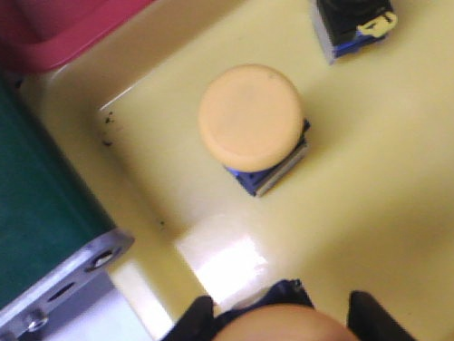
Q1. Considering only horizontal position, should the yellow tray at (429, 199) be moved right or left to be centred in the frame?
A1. left

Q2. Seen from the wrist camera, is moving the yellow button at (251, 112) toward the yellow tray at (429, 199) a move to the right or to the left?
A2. right

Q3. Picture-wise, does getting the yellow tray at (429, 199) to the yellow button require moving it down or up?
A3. up

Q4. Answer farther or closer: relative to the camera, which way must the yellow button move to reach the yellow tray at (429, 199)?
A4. farther

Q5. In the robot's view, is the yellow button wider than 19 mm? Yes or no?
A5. yes

